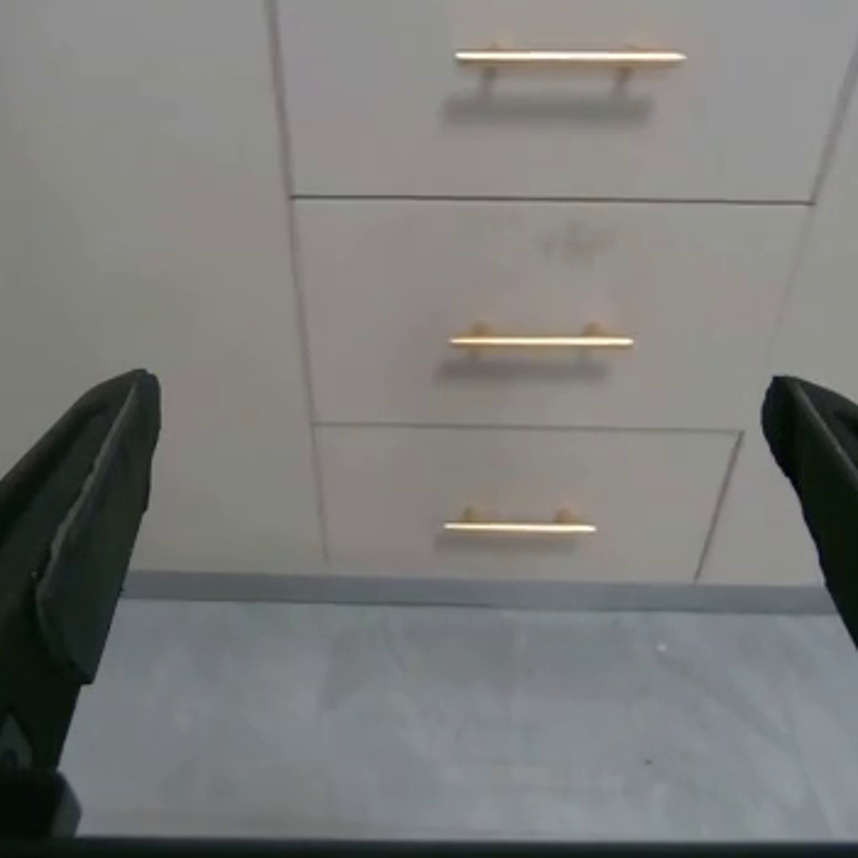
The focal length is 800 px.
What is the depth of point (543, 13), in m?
0.52
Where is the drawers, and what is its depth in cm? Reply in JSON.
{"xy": [541, 270], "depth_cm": 63.2}
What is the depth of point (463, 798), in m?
0.78
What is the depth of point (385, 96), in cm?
55.6
